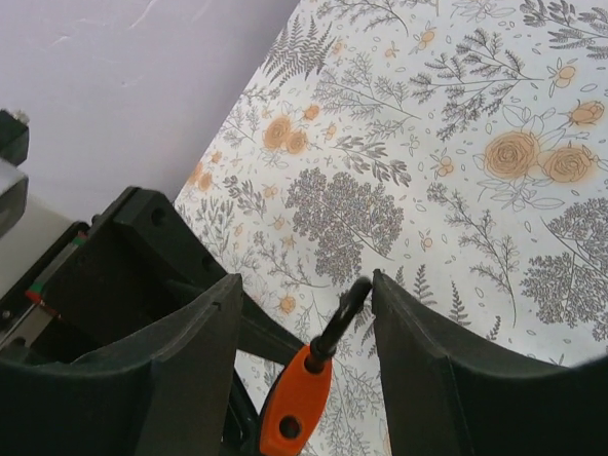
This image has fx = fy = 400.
**Question:** Work out how far the surface at <333, 266> is from the surface at <79, 70>. Give it in centimeters.
**Answer:** approximately 40.0 cm

**Question:** hey which is further back, the surface at <455, 25> or the surface at <328, 88>
**Answer:** the surface at <328, 88>

**Question:** If I'm looking through this camera, how far away is the surface at <476, 299> in centimeters?
**Answer:** approximately 29.9 cm

**Question:** Depth-wise, the surface at <79, 70> or the surface at <333, 266>: which comes first?
**Answer:** the surface at <333, 266>

**Question:** Depth of the surface at <401, 20> from the viewer in centimeters?
**Answer:** approximately 41.8 cm

**Question:** What distance is the surface at <385, 104> from the camera at in centimeters?
**Answer:** approximately 40.3 cm

**Question:** Distance of the surface at <476, 299> relative to the surface at <385, 104> in centimeters?
**Answer:** approximately 21.1 cm

